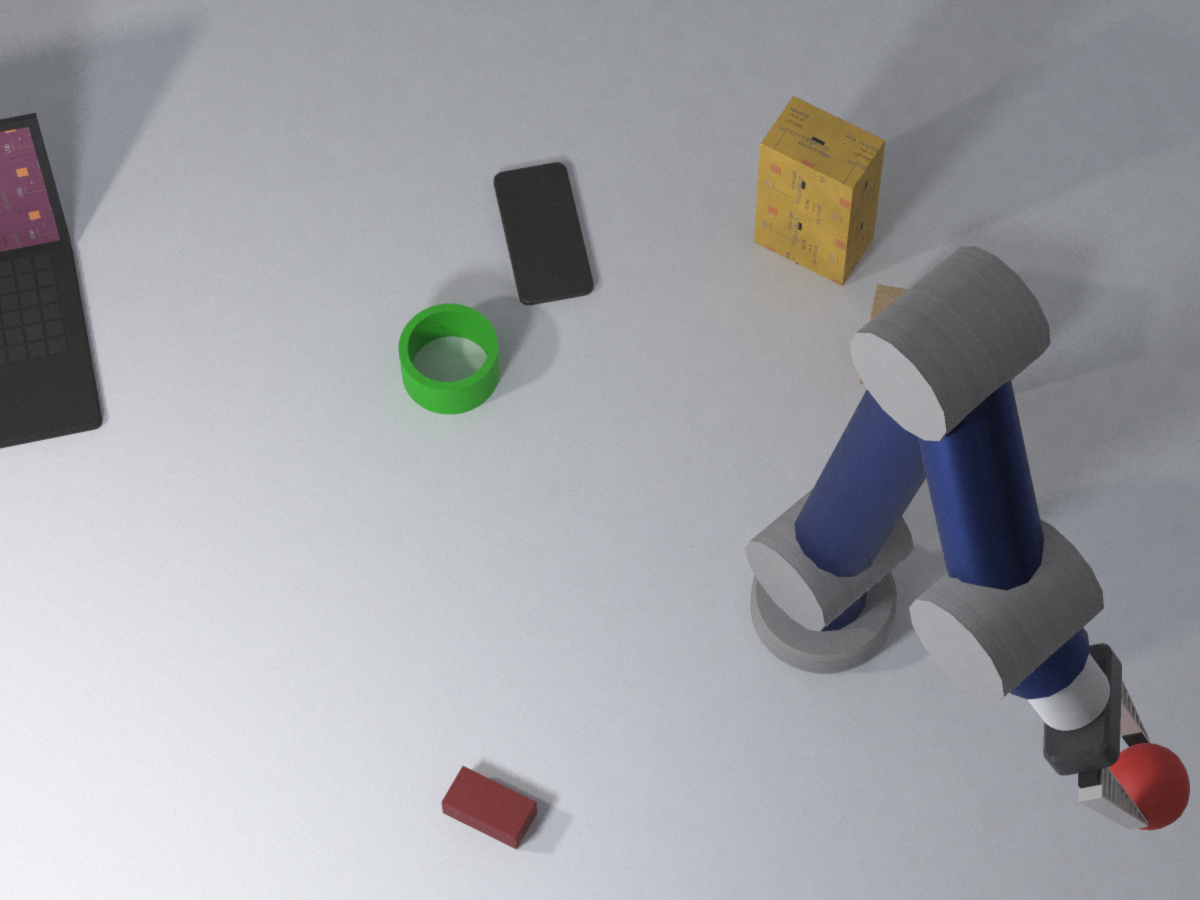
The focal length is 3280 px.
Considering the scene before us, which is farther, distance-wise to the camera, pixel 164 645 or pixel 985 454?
pixel 164 645

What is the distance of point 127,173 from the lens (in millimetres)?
3204

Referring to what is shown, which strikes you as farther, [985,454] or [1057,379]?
[1057,379]

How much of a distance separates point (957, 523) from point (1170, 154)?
0.896 m

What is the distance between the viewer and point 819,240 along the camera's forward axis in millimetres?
3088

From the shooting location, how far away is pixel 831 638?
115.24 inches

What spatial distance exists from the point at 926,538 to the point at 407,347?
20.17 inches

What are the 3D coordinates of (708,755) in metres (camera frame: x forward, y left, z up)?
(2.914, -0.096, -0.271)

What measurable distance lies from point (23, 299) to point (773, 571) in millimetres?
792

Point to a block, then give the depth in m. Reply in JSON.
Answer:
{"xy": [489, 807], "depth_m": 2.864}

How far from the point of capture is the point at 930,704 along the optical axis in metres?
2.935

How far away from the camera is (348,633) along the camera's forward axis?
117.04 inches

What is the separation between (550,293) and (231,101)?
390 millimetres

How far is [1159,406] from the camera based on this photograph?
3072 mm

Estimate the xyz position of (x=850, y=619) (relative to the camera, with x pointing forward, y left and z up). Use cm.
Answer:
(292.5, -22.3, -15.1)

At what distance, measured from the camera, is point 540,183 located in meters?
3.184

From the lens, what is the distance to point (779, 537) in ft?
9.269
